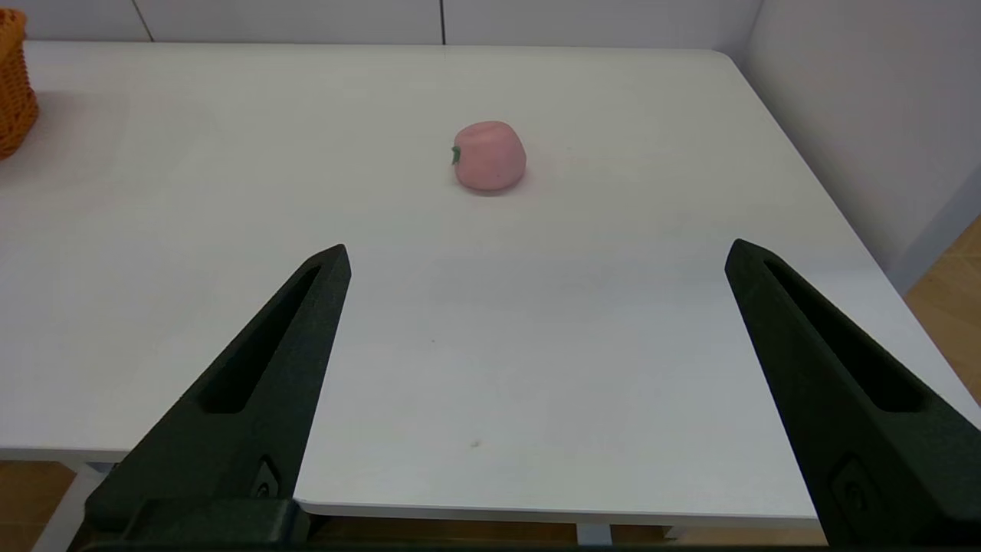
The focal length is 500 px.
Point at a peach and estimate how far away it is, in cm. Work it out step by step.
Pixel: (488, 156)
Endpoints: (453, 157), (526, 157)
Span in pixels = 526 - 453 = 73 px
Physical span: about 6.1 cm
Depth = focal length * physical span / span in pixels = 500 * 6.1 / 73 = 41.8 cm
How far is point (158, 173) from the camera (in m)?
0.44
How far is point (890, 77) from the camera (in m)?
0.38
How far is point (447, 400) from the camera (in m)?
0.28
